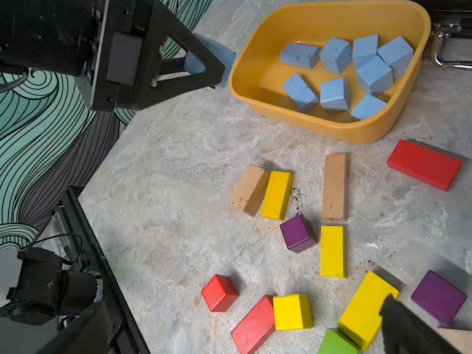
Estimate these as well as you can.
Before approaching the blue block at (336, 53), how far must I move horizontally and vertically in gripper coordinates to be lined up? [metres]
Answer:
To center the blue block at (336, 53) on the tool axis, the gripper moves 0.130 m to the right and 0.042 m up.
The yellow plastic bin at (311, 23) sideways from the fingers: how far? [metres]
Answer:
Probably 0.108 m to the right.
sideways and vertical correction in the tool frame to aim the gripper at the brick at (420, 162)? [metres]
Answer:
To center the brick at (420, 162) on the tool axis, the gripper moves 0.188 m to the right and 0.042 m down.
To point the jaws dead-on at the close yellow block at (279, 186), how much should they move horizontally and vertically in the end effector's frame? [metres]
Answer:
The gripper should go 0.052 m to the right and 0.102 m down.
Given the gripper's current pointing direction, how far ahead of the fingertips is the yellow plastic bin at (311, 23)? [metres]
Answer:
Roughly 0.397 m.
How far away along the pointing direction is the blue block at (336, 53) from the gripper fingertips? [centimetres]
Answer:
33.3 cm or so.
